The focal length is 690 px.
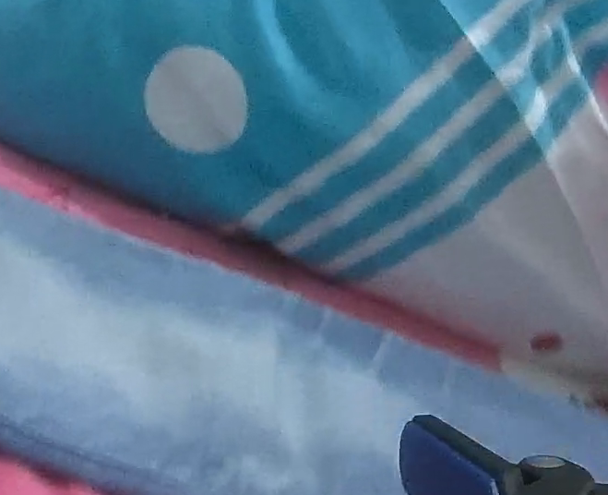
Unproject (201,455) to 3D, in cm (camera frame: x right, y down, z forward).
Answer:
(-3.6, 7.5, 23.8)

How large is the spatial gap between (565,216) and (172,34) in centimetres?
24.1

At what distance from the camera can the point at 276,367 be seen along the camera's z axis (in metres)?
0.31

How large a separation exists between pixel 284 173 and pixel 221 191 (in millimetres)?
38

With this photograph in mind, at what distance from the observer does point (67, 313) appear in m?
0.28

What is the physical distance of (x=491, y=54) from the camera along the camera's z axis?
0.34 metres

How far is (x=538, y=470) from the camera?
0.10 m

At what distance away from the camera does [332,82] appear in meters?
0.35

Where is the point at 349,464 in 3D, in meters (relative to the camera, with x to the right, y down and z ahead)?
(0.020, 0.089, 0.275)

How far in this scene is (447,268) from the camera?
0.39 m

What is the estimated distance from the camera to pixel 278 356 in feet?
1.05

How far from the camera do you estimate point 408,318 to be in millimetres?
427

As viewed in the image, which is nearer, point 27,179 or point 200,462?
point 200,462

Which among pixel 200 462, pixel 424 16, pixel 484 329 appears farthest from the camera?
pixel 484 329

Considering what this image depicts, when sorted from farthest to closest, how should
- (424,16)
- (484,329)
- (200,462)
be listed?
(484,329) → (424,16) → (200,462)

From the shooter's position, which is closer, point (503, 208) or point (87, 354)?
point (87, 354)

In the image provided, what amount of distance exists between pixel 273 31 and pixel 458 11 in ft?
0.32

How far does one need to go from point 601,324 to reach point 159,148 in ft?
0.96

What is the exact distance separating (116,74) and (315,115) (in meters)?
0.11

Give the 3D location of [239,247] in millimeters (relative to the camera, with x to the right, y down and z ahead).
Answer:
(-39, 0, 416)

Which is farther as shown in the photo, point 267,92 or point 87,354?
point 267,92

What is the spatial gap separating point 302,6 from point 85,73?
0.13 metres

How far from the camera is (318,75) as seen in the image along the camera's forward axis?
349 millimetres
